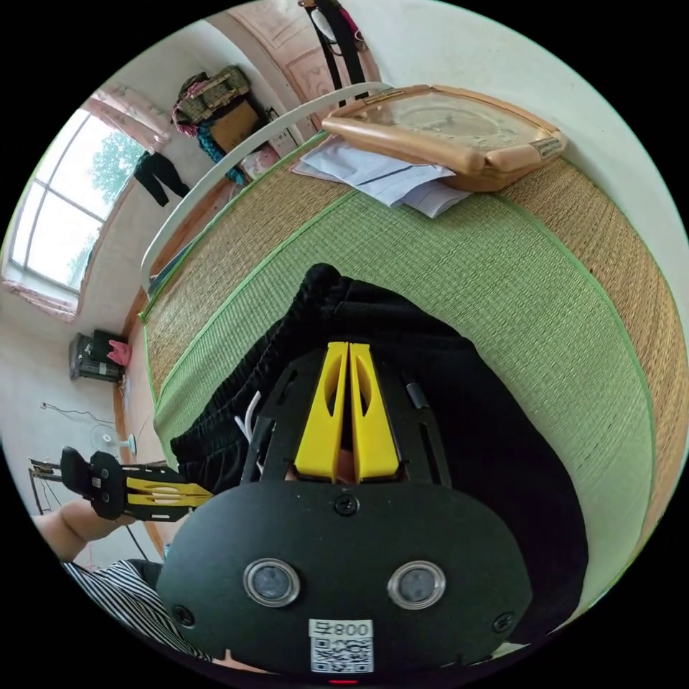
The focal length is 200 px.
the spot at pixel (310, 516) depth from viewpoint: 4 cm
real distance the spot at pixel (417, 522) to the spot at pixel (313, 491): 3 cm
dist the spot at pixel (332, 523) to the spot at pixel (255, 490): 2 cm
